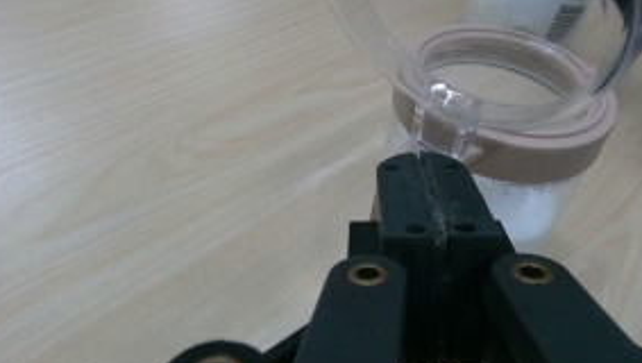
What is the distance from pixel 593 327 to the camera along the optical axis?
0.190ft

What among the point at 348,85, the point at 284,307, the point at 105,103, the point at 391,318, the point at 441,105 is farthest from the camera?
the point at 348,85

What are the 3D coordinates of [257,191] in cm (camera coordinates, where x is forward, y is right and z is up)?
(25.6, -3.1, -0.5)

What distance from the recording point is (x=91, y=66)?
0.32 meters

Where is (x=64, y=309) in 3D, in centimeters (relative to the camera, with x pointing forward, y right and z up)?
(20.9, -10.0, -5.0)

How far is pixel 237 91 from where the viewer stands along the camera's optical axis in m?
0.31

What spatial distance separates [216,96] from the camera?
12.15 inches

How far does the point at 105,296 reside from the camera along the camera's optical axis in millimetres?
213

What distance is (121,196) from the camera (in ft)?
0.82

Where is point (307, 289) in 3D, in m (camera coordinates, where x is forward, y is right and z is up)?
(0.217, -0.005, -0.046)

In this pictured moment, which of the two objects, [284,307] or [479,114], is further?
[284,307]

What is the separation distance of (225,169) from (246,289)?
0.07 metres

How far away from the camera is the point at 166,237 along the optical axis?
234mm

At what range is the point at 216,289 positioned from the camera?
0.711 ft

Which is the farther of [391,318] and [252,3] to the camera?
[252,3]

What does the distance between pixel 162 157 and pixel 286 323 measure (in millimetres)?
117

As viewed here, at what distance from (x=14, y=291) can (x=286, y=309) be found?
0.355 feet

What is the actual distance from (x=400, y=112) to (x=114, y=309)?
0.14 meters

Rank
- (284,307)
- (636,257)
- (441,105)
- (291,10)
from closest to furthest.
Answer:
(441,105) < (284,307) < (636,257) < (291,10)

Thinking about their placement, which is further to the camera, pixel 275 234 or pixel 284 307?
pixel 275 234

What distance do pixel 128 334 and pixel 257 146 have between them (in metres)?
0.12

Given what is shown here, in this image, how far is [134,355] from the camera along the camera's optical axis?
0.644 feet

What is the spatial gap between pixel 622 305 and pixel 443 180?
16.4 centimetres
